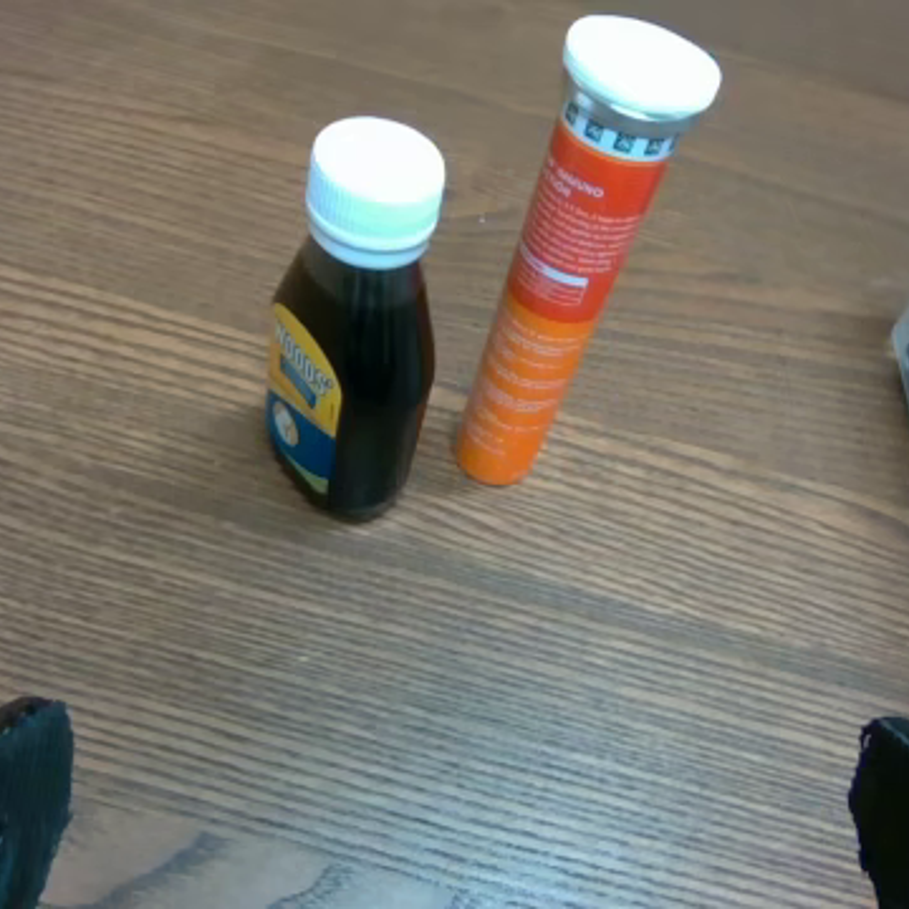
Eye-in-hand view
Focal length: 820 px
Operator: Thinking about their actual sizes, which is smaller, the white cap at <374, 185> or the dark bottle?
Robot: The white cap.
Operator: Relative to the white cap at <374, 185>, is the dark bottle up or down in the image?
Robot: Down.
